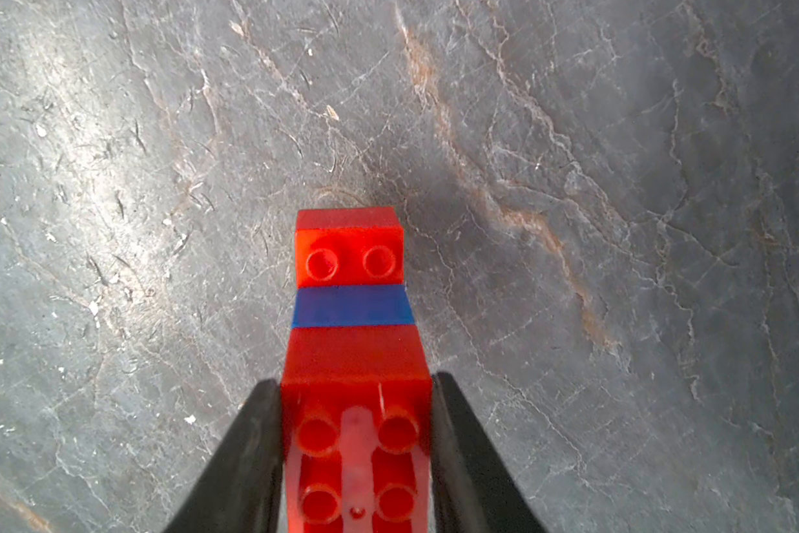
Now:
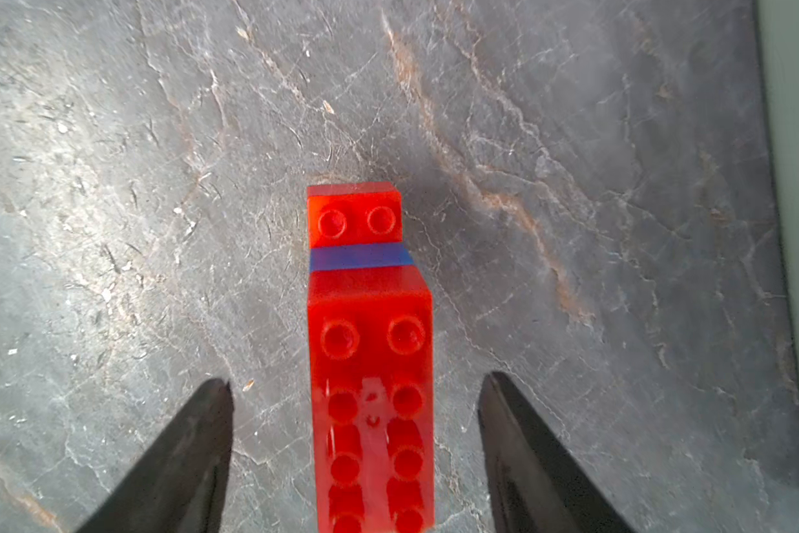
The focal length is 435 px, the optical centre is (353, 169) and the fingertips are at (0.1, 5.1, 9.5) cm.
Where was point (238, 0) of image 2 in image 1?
out of view
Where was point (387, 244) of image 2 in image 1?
[385, 287]
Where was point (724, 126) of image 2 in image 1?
[788, 141]
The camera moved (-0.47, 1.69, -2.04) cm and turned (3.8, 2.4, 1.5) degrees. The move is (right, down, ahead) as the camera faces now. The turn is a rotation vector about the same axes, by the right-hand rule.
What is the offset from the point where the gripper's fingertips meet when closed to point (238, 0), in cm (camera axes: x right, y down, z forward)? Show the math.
Match in image 1: out of view, so can't triangulate
Depth by eye ≈ 18.5 cm
Right of the camera ≈ -4.9 cm
Down from the camera ≈ -6.7 cm
From the fingertips = (right, down, depth) - fingertips = (-4.9, -6.7, 18.5) - (0.1, 5.1, 9.5) = (-5.0, -11.8, 9.0) cm
Would the fingertips close on that exact spot? no
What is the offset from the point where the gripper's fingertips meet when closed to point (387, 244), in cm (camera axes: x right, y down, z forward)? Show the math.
Match in image 1: (385, 287)
Lens distortion: small
Without the rotation = (385, 287) rotated by (-3.8, -2.4, -1.5) degrees = (371, 318)
Shift in y = 318 - 244 = 74 px
Pixels from centre = 318 - 169 = 149 px
Depth = (focal length · move down - pixels from centre · move ahead) / shift = (435 · 1.69 - 149 · (-2.04)) / 74 = (735.15 - (-303.96)) / 74 = 1039.11 / 74 = 14.0 cm
Right of the camera = (x - centre x) · depth / focal length = (387 - 353) · 14.0 / 435 = 1.1 cm
Down from the camera = (y - centre y) · depth / focal length = (244 - 169) · 14.0 / 435 = 2.4 cm
From the fingertips = (right, down, depth) - fingertips = (1.1, 2.4, 14.0) - (0.1, 5.1, 9.5) = (1.0, -2.7, 4.5) cm
Would the fingertips close on that exact spot? no
